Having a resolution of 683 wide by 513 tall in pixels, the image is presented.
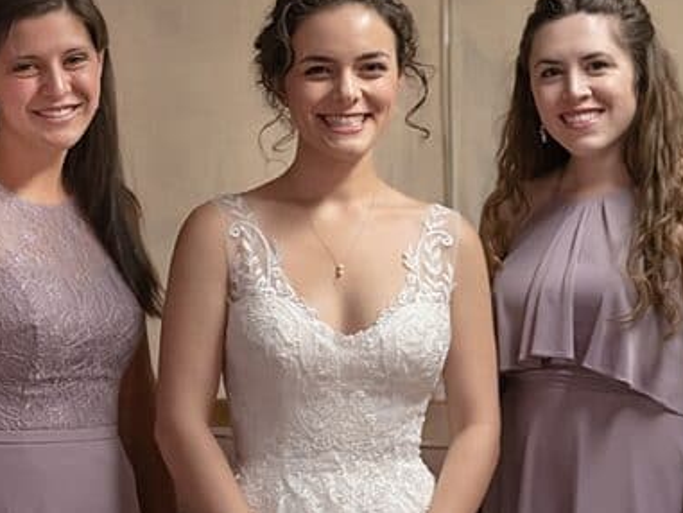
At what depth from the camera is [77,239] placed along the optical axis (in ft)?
8.84

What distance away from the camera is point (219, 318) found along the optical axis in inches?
103

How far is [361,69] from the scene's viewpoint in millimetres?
2610

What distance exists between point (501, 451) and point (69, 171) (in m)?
0.84

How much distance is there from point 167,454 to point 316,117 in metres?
0.56

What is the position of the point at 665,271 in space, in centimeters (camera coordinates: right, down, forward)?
(50, 2, 268)

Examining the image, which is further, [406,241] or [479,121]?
[479,121]

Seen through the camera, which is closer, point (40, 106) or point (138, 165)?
point (40, 106)

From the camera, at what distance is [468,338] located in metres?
2.65

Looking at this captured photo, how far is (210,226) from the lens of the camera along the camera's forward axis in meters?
2.63

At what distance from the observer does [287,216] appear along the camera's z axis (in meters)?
2.66

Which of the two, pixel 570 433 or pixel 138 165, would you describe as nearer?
pixel 570 433

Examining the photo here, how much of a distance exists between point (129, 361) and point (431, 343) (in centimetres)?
54

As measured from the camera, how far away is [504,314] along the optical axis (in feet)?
9.18

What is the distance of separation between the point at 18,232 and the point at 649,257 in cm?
98

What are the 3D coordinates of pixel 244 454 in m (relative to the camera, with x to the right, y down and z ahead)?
(-0.15, 0.31, 2.66)

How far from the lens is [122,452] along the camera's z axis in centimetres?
270

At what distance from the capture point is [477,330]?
266cm

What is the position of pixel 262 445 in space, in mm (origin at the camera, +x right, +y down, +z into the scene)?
(-121, 290, 2621)

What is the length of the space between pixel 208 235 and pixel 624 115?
0.70 m

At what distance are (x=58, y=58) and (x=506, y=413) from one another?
93 cm
